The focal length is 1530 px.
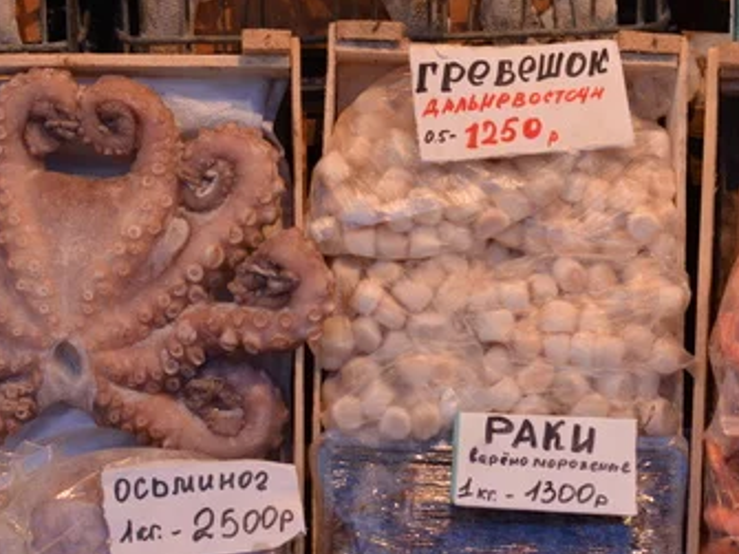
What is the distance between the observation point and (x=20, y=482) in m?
2.24

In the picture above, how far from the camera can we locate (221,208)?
2257 millimetres

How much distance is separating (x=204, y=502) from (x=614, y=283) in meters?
0.66

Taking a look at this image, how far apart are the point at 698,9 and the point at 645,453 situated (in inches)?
37.1

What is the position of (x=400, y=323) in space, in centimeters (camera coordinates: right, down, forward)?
(4, 7, 221)

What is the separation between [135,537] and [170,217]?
0.46m

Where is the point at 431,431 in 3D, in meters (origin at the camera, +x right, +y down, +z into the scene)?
(0.09, 0.22, 2.18)

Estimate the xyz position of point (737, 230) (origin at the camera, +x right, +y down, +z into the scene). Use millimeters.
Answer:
(595, -75, 2437)

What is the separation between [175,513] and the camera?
84.1 inches

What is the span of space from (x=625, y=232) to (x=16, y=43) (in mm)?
990

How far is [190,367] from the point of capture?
2.22 metres

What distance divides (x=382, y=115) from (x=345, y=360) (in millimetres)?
368

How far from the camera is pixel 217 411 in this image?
2.24 metres

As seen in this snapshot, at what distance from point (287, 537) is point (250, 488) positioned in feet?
0.29

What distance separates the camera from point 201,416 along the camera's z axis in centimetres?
224

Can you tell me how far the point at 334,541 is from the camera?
2.21 meters

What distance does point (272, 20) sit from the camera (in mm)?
2543

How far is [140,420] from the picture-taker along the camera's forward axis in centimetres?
222
